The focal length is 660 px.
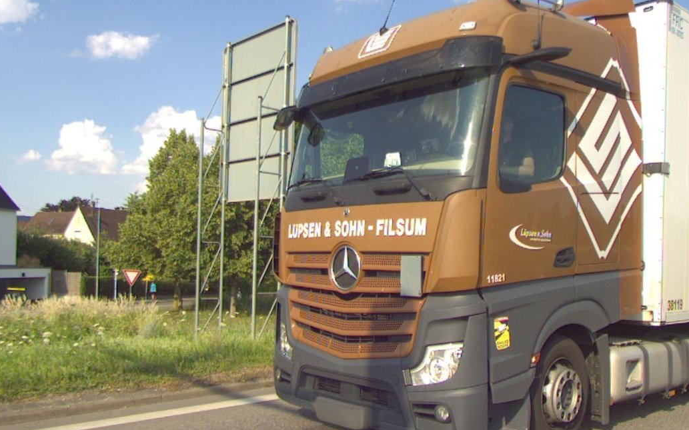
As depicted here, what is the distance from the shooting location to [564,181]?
17.7 feet

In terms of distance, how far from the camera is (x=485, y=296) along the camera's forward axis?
4757mm

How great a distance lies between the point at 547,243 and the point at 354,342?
1.69m

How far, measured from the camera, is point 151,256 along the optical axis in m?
32.7

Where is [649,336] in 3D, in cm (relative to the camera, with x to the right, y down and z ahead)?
(308, 119, 677)

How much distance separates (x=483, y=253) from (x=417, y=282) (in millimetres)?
515

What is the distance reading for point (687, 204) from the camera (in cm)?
683

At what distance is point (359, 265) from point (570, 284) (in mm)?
1701

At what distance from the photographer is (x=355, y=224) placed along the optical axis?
539 cm

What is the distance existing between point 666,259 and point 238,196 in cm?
759

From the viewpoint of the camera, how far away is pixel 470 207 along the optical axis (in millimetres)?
4728

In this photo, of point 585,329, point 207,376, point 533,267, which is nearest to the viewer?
point 533,267

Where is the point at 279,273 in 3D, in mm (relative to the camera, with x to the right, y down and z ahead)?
(-612, 529, 6181)

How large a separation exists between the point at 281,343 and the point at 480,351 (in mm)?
2244

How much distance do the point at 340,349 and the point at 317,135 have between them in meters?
2.11

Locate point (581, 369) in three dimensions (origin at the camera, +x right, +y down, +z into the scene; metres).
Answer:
(2.01, 1.26, 5.60)

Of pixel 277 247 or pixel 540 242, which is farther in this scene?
pixel 277 247

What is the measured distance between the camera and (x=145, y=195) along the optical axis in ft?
135

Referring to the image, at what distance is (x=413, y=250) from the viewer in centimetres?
493

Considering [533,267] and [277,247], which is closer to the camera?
[533,267]

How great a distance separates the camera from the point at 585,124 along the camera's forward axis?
5.65 m

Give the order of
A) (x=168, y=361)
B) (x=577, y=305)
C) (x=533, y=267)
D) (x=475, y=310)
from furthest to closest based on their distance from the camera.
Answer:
(x=168, y=361)
(x=577, y=305)
(x=533, y=267)
(x=475, y=310)

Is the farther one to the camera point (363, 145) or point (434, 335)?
point (363, 145)
